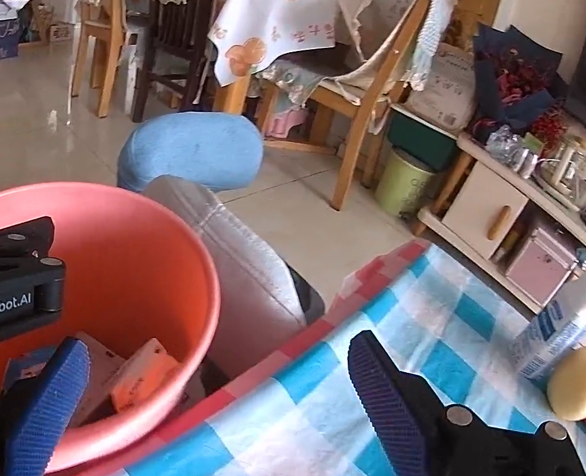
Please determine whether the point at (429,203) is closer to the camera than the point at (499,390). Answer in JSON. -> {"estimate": false}
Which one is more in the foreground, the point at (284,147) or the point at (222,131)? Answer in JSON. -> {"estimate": "point at (222,131)"}
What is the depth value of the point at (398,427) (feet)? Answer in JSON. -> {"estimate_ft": 0.3}
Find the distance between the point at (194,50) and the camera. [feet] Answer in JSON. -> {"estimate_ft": 3.9}
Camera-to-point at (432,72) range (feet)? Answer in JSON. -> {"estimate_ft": 4.5}
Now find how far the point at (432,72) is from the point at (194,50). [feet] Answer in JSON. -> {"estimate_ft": 3.1}
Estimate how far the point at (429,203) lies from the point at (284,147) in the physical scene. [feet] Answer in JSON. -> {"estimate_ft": 2.4}
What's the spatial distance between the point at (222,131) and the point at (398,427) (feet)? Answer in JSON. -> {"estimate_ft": 1.8}
